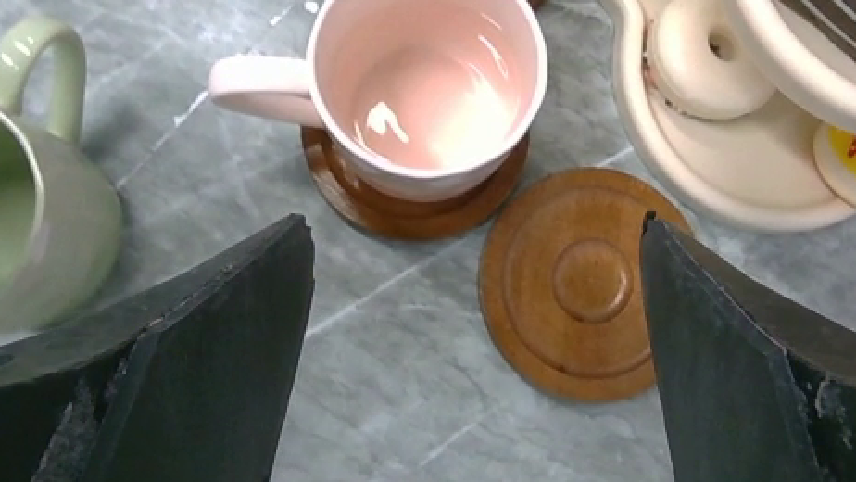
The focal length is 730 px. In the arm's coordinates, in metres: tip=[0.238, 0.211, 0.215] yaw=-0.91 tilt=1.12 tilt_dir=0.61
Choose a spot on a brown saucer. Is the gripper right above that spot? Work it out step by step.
Brown saucer: at (558, 267)
Where the gripper would land: (450, 285)
Offset right in the picture ≈ 0.051 m
Offset up in the picture ≈ 0.009 m
Picture right, in the arm's axes = (cos(yaw), sin(yaw)) = (cos(-0.91), sin(-0.91)) = (0.614, -0.790)
Picture up, in the arm's axes = (-sin(yaw), cos(yaw)) = (0.790, 0.614)
Move = offset right · picture right + offset up · picture up = 0.051 · (0.614, -0.790) + 0.009 · (0.790, 0.614) = (0.038, -0.035) m
New position = tip + move = (0.238, 0.211) + (0.038, -0.035) = (0.276, 0.176) m
Length of the move = √(0.038² + (-0.035)²) = 0.052 m
Lined up (within 0.02 m)? 0.052 ≥ 0.02, so no
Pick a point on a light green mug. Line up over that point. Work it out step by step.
Light green mug: at (8, 217)
Where the gripper would land: (450, 285)
Offset right in the picture ≈ -0.201 m
Offset up in the picture ≈ 0.028 m
Picture right, in the arm's axes = (cos(yaw), sin(yaw)) = (cos(-0.91), sin(-0.91)) = (0.614, -0.790)
Picture up, in the arm's axes = (-sin(yaw), cos(yaw)) = (0.790, 0.614)
Move = offset right · picture right + offset up · picture up = -0.201 · (0.614, -0.790) + 0.028 · (0.790, 0.614) = (-0.101, 0.176) m
New position = tip + move = (0.238, 0.211) + (-0.101, 0.176) = (0.137, 0.387) m
Length of the move = √((-0.101)² + 0.176²) = 0.203 m
Already lined up (within 0.02 m)? 0.203 ≥ 0.02, so no
